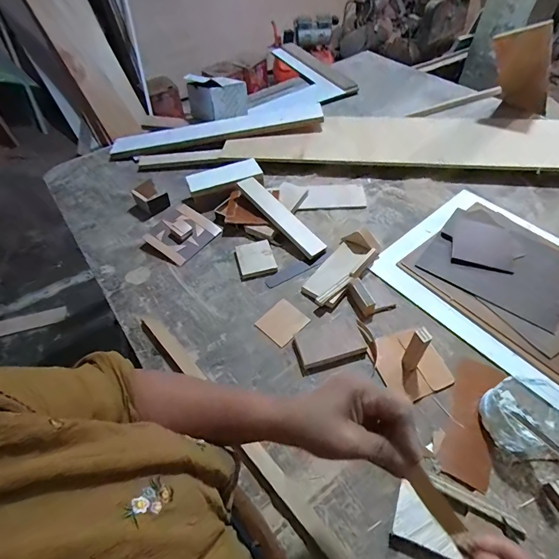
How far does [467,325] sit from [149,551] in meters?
0.55

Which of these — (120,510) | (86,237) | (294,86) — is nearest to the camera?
(120,510)

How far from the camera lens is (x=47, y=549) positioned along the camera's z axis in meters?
0.17

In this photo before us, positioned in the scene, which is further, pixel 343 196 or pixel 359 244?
pixel 343 196

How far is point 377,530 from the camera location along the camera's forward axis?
0.42 meters

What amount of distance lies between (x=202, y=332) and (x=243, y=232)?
0.24 m

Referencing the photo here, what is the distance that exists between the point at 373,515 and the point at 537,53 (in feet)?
3.40

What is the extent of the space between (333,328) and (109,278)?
44.1 centimetres

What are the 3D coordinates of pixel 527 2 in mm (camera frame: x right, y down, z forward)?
(882, -987, 1230)

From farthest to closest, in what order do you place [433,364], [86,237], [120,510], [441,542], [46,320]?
[46,320] → [86,237] → [433,364] → [441,542] → [120,510]

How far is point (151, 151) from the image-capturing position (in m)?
0.91

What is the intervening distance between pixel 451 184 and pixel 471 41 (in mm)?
1134

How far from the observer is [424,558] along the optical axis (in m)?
0.39

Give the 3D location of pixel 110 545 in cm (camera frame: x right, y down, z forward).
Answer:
(-9.2, 14.4, 18.7)

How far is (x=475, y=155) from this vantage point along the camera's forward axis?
81.1 centimetres

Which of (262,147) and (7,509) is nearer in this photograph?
(7,509)

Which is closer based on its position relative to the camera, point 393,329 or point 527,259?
point 393,329

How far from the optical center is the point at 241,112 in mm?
999

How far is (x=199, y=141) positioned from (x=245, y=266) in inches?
16.99

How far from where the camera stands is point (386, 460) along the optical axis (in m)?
0.29

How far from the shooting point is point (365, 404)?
290mm

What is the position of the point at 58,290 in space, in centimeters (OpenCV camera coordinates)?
(-109.6, 5.4, 170.8)

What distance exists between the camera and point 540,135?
2.742ft
